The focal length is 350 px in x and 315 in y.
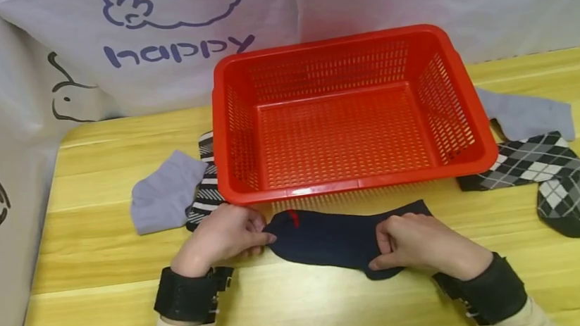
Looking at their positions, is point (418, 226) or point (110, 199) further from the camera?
point (110, 199)

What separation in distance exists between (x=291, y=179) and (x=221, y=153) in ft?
0.44

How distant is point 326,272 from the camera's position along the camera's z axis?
0.49m

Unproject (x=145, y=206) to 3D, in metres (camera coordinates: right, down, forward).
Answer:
(-0.226, 0.075, 0.557)

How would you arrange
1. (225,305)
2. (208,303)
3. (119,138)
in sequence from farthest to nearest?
(119,138), (225,305), (208,303)

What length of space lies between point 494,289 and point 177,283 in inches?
12.67

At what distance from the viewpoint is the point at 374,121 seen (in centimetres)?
59.0

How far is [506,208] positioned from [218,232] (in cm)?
39.9

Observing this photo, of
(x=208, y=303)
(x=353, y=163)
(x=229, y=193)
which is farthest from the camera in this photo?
(x=353, y=163)

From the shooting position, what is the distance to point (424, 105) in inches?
22.19

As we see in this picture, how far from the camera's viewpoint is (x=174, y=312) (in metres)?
0.38

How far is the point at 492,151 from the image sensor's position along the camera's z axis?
428 millimetres

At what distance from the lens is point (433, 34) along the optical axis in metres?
0.51

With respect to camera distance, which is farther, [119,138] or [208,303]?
[119,138]

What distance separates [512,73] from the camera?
0.60 meters

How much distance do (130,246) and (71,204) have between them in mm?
136

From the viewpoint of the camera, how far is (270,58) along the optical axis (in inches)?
21.39

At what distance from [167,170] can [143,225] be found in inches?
4.07

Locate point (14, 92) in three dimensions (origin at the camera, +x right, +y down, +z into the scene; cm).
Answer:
(-38.5, -10.8, 50.1)

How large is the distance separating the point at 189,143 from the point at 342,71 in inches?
11.58

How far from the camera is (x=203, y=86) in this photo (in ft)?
2.00

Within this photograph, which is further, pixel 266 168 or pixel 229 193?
pixel 266 168

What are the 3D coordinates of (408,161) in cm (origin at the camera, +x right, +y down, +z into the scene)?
(18.4, -0.3, 54.8)
